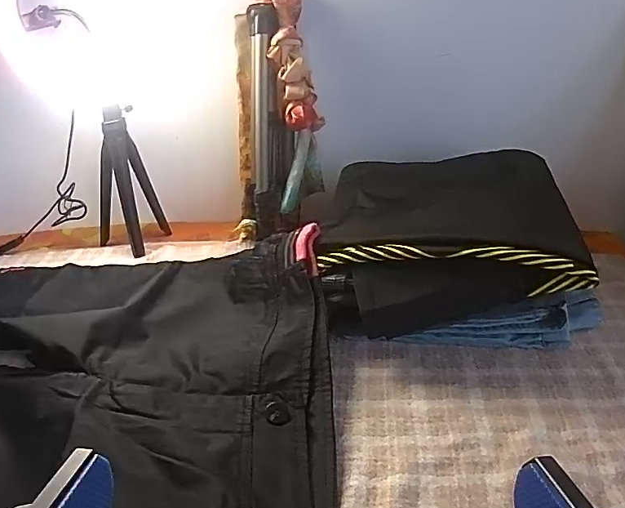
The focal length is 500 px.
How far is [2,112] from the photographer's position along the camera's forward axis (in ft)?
2.150

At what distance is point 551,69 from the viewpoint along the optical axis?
0.604 meters

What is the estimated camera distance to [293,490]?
0.309 meters

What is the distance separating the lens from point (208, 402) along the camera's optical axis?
382mm

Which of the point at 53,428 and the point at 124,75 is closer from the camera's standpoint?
the point at 53,428

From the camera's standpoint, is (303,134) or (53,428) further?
(303,134)

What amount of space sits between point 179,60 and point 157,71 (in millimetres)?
35

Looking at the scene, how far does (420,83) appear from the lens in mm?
630

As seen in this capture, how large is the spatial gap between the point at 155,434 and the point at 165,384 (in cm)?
6.0

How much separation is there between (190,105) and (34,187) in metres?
0.297

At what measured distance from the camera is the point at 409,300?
1.354 feet

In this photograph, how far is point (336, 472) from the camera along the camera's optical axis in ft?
1.083

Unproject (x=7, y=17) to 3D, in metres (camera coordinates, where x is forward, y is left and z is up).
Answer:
(0.508, 0.384, 0.315)

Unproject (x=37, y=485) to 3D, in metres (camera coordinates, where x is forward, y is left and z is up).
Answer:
(0.296, 0.201, -0.162)

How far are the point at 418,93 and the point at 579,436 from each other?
0.467 meters

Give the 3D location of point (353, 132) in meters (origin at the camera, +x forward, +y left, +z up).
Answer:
(0.668, -0.055, 0.165)

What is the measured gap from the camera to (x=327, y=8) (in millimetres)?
591

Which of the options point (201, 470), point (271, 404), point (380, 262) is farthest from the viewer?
point (380, 262)

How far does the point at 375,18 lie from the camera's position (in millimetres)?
595

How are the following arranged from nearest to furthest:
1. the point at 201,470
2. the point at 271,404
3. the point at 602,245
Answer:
the point at 201,470 → the point at 271,404 → the point at 602,245

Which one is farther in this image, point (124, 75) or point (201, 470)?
point (124, 75)

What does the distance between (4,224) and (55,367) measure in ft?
1.561

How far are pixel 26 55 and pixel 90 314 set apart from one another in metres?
0.368
